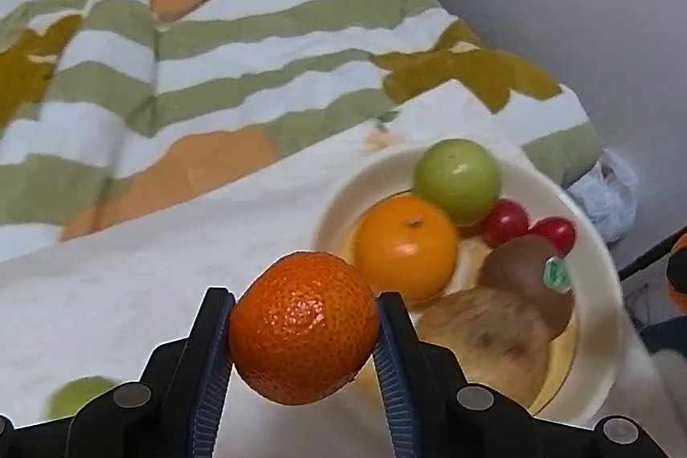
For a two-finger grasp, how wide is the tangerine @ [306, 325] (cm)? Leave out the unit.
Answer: 3.3
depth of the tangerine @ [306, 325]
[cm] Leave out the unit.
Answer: 9.5
